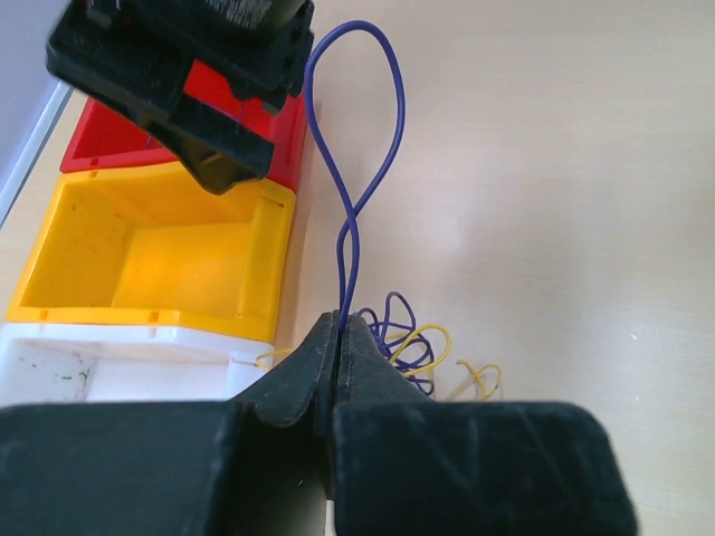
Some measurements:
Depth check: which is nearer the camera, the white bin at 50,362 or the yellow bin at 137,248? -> the white bin
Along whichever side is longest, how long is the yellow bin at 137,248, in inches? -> roughly 7.2 inches
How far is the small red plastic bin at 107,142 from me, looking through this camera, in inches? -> roughly 14.6 inches
